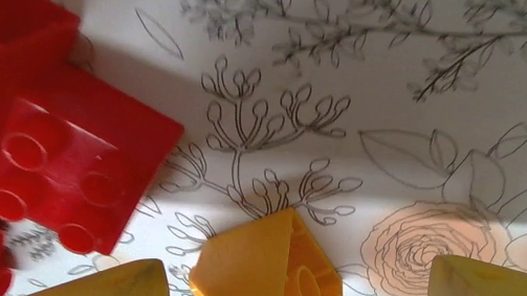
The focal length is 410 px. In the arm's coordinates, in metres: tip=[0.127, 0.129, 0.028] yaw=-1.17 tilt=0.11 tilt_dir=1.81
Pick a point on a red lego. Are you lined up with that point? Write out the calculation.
Red lego: at (70, 151)
Where the gripper would land: (298, 275)
Offset right in the picture ≈ -0.048 m
Offset up in the picture ≈ 0.031 m
Picture right, in the arm's axes = (cos(yaw), sin(yaw)) = (cos(-1.17), sin(-1.17)) = (0.390, -0.921)
Picture up, in the arm's axes = (-sin(yaw), cos(yaw)) = (0.921, 0.390)
Move = offset right × picture right + offset up × picture up = -0.048 × (0.390, -0.921) + 0.031 × (0.921, 0.390) = (0.010, 0.056) m
New position = tip + move = (0.127, 0.129) + (0.010, 0.056) = (0.137, 0.185) m
Length of the move = √(0.010² + 0.056²) = 0.057 m
Lined up (within 0.02 m)? 0.057 ≥ 0.02, so no
